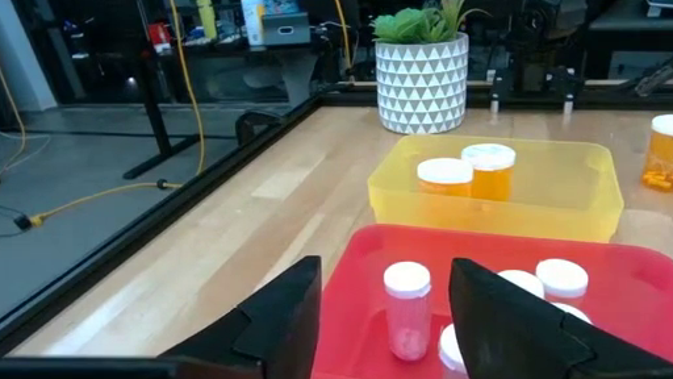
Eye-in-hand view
### Distance of pixel column 233, row 74 from the lens?
a. 11.7 feet
b. 16.7 feet
c. 8.2 feet
d. 23.7 feet
a. 11.7 feet

### Please report the distance between the lens and pixel column 164, row 117.
a. 32.8 feet
b. 19.9 feet
c. 12.1 feet
d. 54.1 feet
c. 12.1 feet

### Is pixel column 91, row 141 or pixel column 153, row 61 the nearer one?
a. pixel column 153, row 61
b. pixel column 91, row 141
a. pixel column 153, row 61

